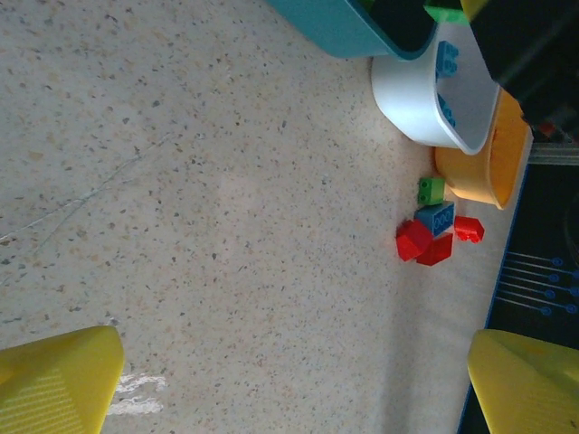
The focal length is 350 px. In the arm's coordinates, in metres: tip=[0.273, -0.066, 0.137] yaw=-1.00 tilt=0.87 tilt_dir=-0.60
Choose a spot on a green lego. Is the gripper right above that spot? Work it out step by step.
Green lego: pixel (431, 187)
Spot straight below the gripper: (112, 253)
Offset right in the picture ≈ 0.348 m
Offset up in the picture ≈ 0.012 m
Picture right, in the arm's axes = (cos(yaw), sin(yaw)) = (cos(-1.00), sin(-1.00)) = (0.540, -0.841)
Picture up, in the arm's axes = (-sin(yaw), cos(yaw)) = (0.841, 0.540)
Move = offset right · picture right + offset up · picture up = 0.348 · (0.540, -0.841) + 0.012 · (0.841, 0.540) = (0.198, -0.286) m
Goal = tip + move = (0.273, -0.066) + (0.198, -0.286) = (0.471, -0.352) m
Length of the move = √(0.198² + (-0.286)²) = 0.348 m
Lined up (within 0.02 m)? 0.348 ≥ 0.02, so no
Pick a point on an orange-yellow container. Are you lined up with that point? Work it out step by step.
Orange-yellow container: pixel (483, 176)
Spot straight below the gripper: (112, 253)
Offset right in the picture ≈ 0.366 m
Offset up in the picture ≈ 0.026 m
Picture right, in the arm's axes = (cos(yaw), sin(yaw)) = (cos(-1.00), sin(-1.00)) = (0.540, -0.841)
Picture up, in the arm's axes = (-sin(yaw), cos(yaw)) = (0.841, 0.540)
Move = offset right · picture right + offset up · picture up = 0.366 · (0.540, -0.841) + 0.026 · (0.841, 0.540) = (0.220, -0.294) m
Goal = tip + move = (0.273, -0.066) + (0.220, -0.294) = (0.493, -0.360) m
Length of the move = √(0.220² + (-0.294)²) = 0.367 m
Lined up (within 0.02 m)? 0.367 ≥ 0.02, so no
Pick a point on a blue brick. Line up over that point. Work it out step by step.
Blue brick: pixel (437, 217)
Spot straight below the gripper: (112, 253)
Offset right in the picture ≈ 0.362 m
Offset up in the picture ≈ -0.025 m (measured in the arm's xy plane; from this camera angle, the point appears above the landing spot)
Picture right, in the arm's axes = (cos(yaw), sin(yaw)) = (cos(-1.00), sin(-1.00)) = (0.540, -0.841)
Picture up, in the arm's axes = (-sin(yaw), cos(yaw)) = (0.841, 0.540)
Move = offset right · picture right + offset up · picture up = 0.362 · (0.540, -0.841) + (-0.025) · (0.841, 0.540) = (0.174, -0.318) m
Goal = tip + move = (0.273, -0.066) + (0.174, -0.318) = (0.447, -0.384) m
Length of the move = √(0.174² + (-0.318)²) = 0.362 m
Already lined up (within 0.02 m)? 0.362 ≥ 0.02, so no
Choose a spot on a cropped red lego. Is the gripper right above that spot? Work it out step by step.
Cropped red lego: pixel (412, 235)
Spot straight below the gripper: (112, 253)
Offset right in the picture ≈ 0.303 m
Offset up in the picture ≈ -0.038 m (measured in the arm's xy plane; from this camera angle, the point appears above the landing spot)
Picture right, in the arm's axes = (cos(yaw), sin(yaw)) = (cos(-1.00), sin(-1.00)) = (0.540, -0.841)
Picture up, in the arm's axes = (-sin(yaw), cos(yaw)) = (0.841, 0.540)
Move = offset right · picture right + offset up · picture up = 0.303 · (0.540, -0.841) + (-0.038) · (0.841, 0.540) = (0.132, -0.275) m
Goal = tip + move = (0.273, -0.066) + (0.132, -0.275) = (0.405, -0.341) m
Length of the move = √(0.132² + (-0.275)²) = 0.305 m
Lined up (within 0.02 m)? 0.305 ≥ 0.02, so no
